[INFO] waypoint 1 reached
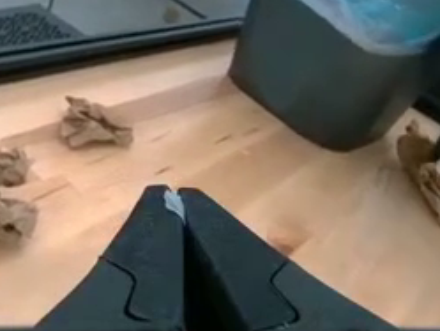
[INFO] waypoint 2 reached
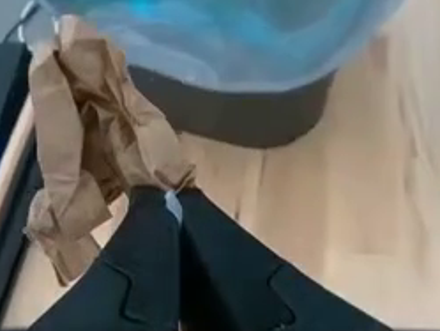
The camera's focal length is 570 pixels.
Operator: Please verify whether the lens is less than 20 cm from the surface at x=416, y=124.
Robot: No.
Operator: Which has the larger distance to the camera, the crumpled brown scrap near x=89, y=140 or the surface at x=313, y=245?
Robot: The surface at x=313, y=245.
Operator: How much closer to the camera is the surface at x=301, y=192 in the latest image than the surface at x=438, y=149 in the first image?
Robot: 14.9 cm.
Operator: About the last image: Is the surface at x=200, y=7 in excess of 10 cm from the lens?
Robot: Yes.
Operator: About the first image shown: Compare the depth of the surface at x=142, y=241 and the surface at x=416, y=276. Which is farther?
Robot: The surface at x=416, y=276.
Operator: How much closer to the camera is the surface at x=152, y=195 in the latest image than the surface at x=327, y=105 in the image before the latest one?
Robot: 42.8 cm.
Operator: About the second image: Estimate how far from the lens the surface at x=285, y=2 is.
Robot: 25.0 cm.
